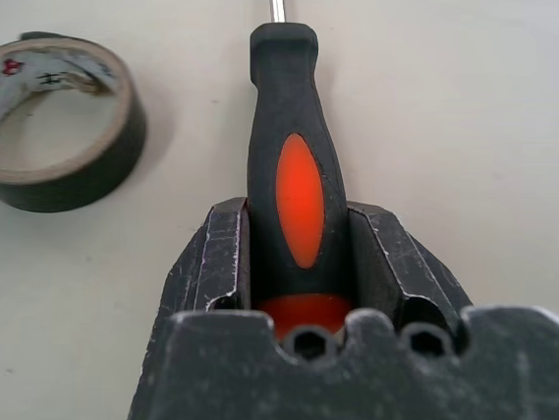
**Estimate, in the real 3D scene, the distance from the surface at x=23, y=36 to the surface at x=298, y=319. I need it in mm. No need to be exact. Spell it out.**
one hundred twenty-eight millimetres

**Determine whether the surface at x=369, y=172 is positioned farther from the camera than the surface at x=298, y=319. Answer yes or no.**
yes

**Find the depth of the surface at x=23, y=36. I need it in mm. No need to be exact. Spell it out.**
one hundred twenty-five millimetres

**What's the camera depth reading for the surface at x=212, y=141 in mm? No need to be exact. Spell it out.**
one hundred seventeen millimetres

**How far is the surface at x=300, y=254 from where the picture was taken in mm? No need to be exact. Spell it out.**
eighty-three millimetres

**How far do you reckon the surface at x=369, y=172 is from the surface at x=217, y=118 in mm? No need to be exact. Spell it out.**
fifty millimetres

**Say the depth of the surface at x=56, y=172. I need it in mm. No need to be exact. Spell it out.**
ninety-seven millimetres

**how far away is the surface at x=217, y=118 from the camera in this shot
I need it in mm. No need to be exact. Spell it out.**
one hundred twenty-one millimetres

